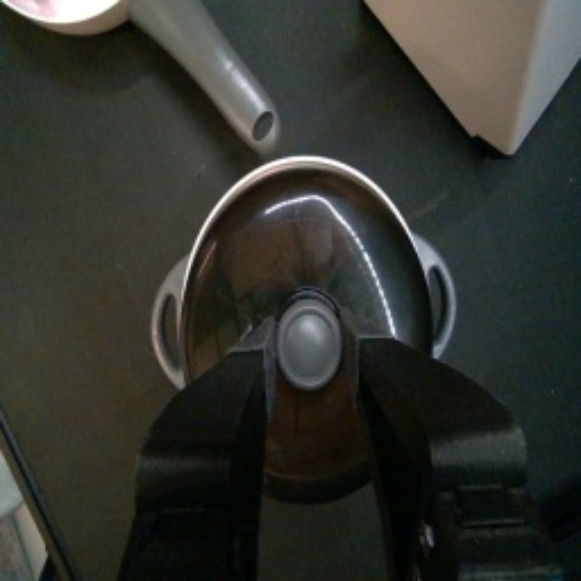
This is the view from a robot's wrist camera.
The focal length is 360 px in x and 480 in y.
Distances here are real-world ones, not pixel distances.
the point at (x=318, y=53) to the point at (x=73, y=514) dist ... 10 inches
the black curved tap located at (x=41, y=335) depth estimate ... can't see any black curved tap
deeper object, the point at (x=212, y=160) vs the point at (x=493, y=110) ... the point at (x=212, y=160)
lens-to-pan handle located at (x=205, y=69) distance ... 7 inches
